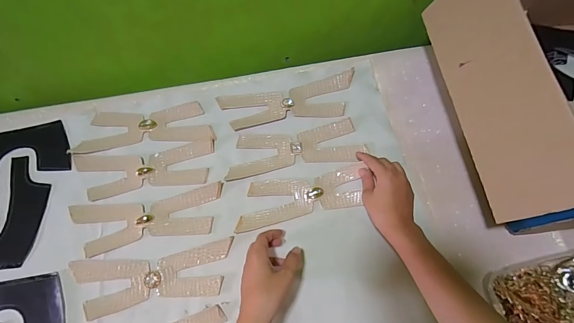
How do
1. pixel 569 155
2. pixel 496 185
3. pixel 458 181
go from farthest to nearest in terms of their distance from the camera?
pixel 458 181, pixel 496 185, pixel 569 155

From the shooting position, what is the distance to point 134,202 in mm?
509

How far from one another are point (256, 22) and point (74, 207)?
0.42m

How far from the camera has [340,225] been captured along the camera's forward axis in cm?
48.0

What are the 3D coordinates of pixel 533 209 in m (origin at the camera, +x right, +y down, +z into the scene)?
(0.282, 0.056, 0.369)

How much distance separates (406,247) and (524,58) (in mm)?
261

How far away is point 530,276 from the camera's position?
1.345 ft

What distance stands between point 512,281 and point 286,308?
11.76 inches

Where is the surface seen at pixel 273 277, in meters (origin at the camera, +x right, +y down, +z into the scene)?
(-0.016, 0.139, 0.382)

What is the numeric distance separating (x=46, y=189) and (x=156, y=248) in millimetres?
219

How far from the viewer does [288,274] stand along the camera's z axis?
0.39 m

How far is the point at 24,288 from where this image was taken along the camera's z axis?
1.554ft

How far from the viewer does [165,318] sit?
0.45 meters

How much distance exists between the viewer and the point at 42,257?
0.48 metres

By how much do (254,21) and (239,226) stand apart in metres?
0.35

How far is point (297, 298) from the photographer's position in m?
0.46

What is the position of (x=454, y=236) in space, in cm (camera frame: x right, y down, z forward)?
(24.4, 10.9, 47.1)

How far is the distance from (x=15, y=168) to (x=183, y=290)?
359 millimetres

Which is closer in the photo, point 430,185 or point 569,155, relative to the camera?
point 569,155

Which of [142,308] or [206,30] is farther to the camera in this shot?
[206,30]

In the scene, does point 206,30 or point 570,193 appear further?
point 206,30

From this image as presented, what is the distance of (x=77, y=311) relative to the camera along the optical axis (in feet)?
1.49

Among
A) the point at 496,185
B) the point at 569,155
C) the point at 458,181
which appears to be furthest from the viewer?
the point at 458,181
